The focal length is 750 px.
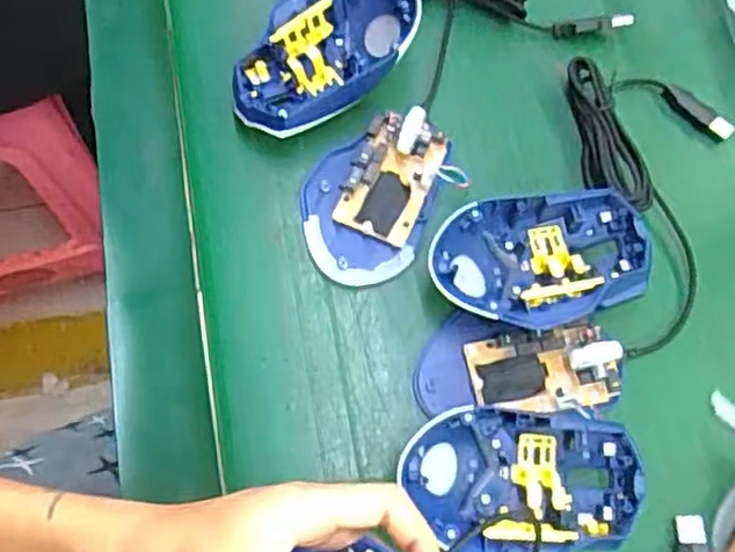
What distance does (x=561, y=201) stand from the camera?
0.42 metres

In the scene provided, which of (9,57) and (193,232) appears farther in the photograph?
(9,57)

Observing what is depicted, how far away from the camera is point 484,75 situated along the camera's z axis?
18.79 inches

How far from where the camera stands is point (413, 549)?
0.32 meters

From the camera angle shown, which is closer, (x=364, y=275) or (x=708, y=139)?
(x=364, y=275)

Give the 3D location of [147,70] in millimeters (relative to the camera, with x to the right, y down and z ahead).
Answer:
(-139, -130, 466)

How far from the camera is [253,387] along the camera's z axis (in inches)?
15.64

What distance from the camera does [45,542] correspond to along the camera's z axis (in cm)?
32.1

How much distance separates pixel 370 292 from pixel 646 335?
0.15 metres

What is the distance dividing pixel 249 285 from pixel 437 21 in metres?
0.21

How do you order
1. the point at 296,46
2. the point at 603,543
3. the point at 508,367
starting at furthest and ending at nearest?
1. the point at 296,46
2. the point at 508,367
3. the point at 603,543

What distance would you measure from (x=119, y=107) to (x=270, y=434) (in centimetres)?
22.0

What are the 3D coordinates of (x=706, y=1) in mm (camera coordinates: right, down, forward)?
(222, -180, 491)

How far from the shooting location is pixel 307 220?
42.8cm

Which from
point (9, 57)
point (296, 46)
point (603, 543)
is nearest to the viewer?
point (603, 543)

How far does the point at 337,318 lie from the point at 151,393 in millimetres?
107

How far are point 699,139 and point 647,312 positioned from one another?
4.93 inches

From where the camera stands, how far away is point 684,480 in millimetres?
399

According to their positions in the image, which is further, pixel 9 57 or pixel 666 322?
pixel 9 57

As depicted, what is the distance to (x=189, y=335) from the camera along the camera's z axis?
409 millimetres

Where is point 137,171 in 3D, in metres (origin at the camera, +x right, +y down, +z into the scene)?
(-0.135, -0.062, 0.436)

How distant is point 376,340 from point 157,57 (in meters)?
0.23

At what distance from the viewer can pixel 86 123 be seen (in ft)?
2.88
